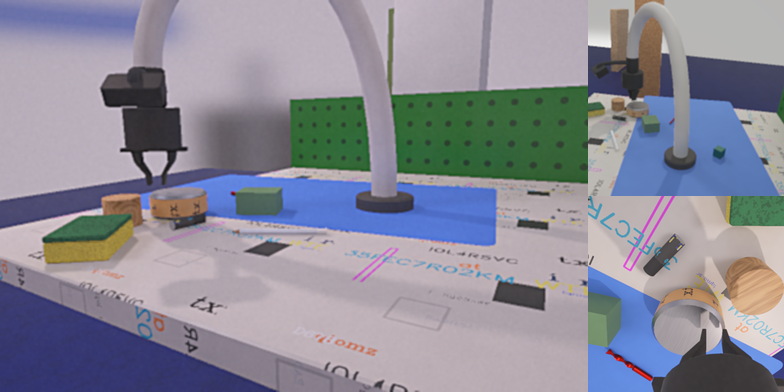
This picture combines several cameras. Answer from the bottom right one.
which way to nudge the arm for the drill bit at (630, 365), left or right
Left

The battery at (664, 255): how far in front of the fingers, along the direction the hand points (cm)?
3.1 centimeters

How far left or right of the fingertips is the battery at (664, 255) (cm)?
Left 5.0 centimeters

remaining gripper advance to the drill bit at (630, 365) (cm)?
4.4 centimeters

